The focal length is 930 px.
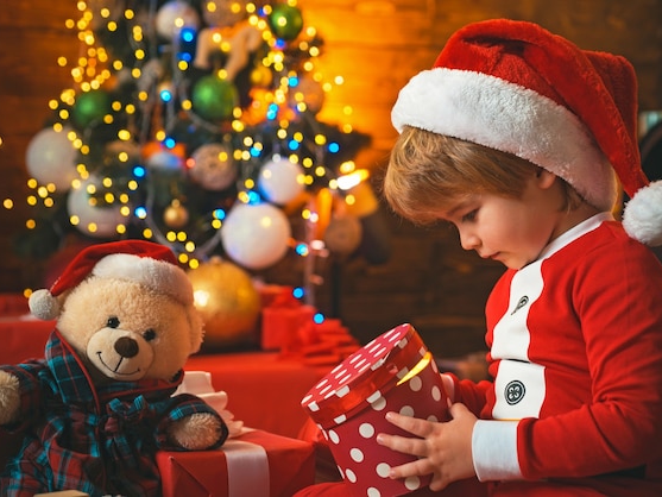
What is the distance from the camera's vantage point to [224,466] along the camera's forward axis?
4.86 feet

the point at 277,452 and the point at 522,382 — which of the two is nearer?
the point at 522,382

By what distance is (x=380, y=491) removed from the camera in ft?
3.84

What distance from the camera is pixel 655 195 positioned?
3.70ft

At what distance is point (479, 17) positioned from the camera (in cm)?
362

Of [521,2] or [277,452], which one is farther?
[521,2]

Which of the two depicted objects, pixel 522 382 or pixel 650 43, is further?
pixel 650 43

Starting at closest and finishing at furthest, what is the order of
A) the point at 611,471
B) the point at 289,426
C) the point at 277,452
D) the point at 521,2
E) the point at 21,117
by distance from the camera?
the point at 611,471 < the point at 277,452 < the point at 289,426 < the point at 21,117 < the point at 521,2

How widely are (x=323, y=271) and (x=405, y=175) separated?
88.0 inches

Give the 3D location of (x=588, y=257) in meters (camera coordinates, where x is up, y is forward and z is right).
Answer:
(-0.01, 1.14, 0.31)

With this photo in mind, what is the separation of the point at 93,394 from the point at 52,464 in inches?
4.9

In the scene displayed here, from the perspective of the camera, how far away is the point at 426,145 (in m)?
1.22

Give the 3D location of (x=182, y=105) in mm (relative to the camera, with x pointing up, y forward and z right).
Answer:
(404, 2637, -419)

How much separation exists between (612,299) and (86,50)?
7.52 ft

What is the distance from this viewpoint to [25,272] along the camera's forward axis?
9.62 ft

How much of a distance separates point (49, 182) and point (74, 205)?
0.46 feet

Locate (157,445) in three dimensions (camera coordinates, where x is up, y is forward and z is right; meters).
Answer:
(-0.32, 1.53, -0.28)

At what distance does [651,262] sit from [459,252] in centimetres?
255

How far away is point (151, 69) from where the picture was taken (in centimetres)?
261

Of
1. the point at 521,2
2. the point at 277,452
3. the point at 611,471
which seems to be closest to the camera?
the point at 611,471

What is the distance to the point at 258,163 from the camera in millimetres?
2608

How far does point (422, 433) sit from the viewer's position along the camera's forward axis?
114 centimetres

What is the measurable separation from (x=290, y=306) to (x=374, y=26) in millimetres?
1334
